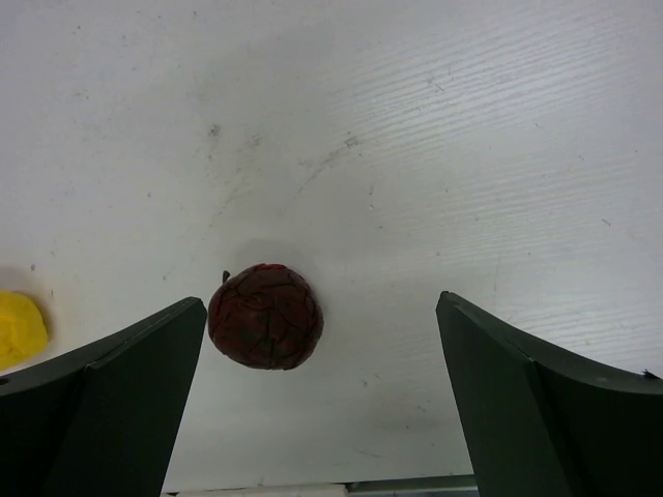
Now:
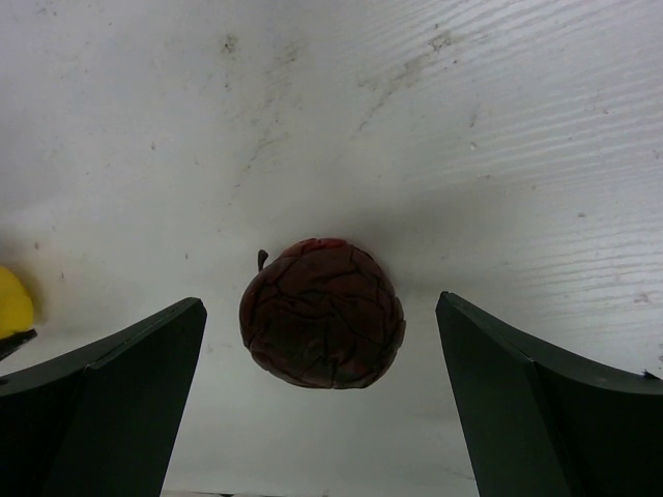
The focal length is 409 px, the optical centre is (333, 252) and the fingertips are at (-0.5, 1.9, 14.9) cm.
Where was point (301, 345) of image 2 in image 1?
[251, 328]
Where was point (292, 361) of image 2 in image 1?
[243, 340]
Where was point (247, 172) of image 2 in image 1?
[218, 216]
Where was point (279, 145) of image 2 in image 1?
[243, 199]
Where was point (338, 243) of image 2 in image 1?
[280, 267]
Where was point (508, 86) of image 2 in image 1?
[391, 172]
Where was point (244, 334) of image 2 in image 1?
[211, 323]
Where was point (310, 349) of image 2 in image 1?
[256, 331]
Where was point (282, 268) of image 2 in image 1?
[240, 278]
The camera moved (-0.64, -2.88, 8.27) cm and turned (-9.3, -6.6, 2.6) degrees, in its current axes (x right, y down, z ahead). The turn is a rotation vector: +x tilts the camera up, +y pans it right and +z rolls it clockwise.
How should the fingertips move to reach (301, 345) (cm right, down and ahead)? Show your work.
Same point in image 1: (251, 328)
Lens distortion: small
With the camera's turn undone = (251, 328) rotated by (9.3, 6.6, -2.6) degrees = (302, 263)
Parallax in y = 263 - 345 = -82 px
Pixels from centre = 263 - 252 = 11 px
Depth = (focal length * move down - pixels from centre * move ahead) / parallax = (409 * (-2.88) - 11 * 8.27) / (-82) = (-1177.92 - 90.97) / (-82) = -1268.89 / (-82) = 15.5 cm
Right of the camera = (x - centre x) * depth / focal length = (301 - 333) * 15.5 / 409 = -1.2 cm
Down from the camera = (y - centre y) * depth / focal length = (345 - 252) * 15.5 / 409 = 3.5 cm
Offset = (right, down, depth) - fingertips = (-1.2, 3.5, 15.5) - (-0.5, 1.9, 14.9) = (-0.7, 1.6, 0.6) cm
Between the fingers? maybe
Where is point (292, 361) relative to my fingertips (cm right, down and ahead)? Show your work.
Same point in image 1: (243, 340)
Lens distortion: small
With the camera's turn undone = (243, 340) rotated by (9.3, 6.6, -2.6) degrees = (295, 274)
Parallax in y = 274 - 361 = -87 px
Pixels from centre = 274 - 252 = 22 px
Depth = (focal length * move down - pixels from centre * move ahead) / parallax = (409 * (-2.88) - 22 * 8.27) / (-87) = (-1177.92 - 181.94) / (-87) = -1359.86 / (-87) = 15.6 cm
Right of the camera = (x - centre x) * depth / focal length = (292 - 333) * 15.6 / 409 = -1.6 cm
Down from the camera = (y - centre y) * depth / focal length = (361 - 252) * 15.6 / 409 = 4.2 cm
Offset = (right, down, depth) - fingertips = (-1.6, 4.2, 15.6) - (-0.5, 1.9, 14.9) = (-1.1, 2.3, 0.7) cm
Between the fingers? no
